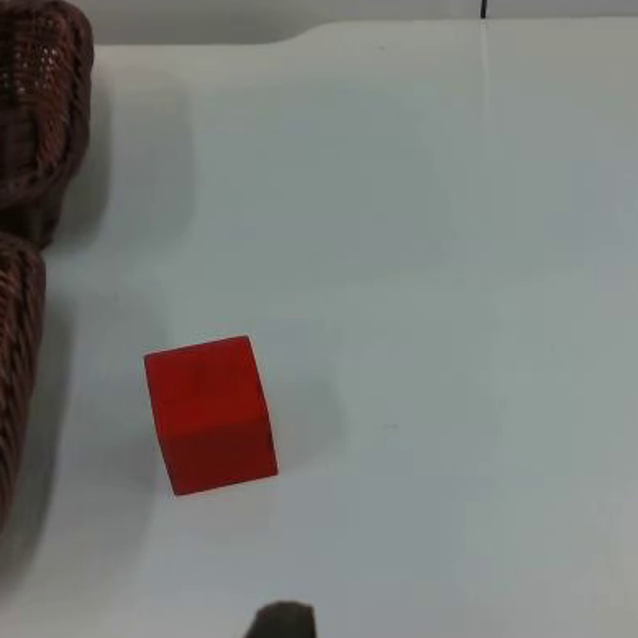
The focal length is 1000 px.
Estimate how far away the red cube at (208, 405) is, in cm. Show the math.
Real size ~ 6.5 cm
Opposite edges: (197, 346), (224, 484)
Size in pixels = sqrt((224 - 197)**2 + (484 - 346)**2) = 141 px
Distance from the camera = focal length * real size / size in pixels = 1000 * 6.5 / 141 = 46.1 cm
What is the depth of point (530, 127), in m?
0.641
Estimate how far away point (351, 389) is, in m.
0.503
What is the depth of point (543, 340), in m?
0.522
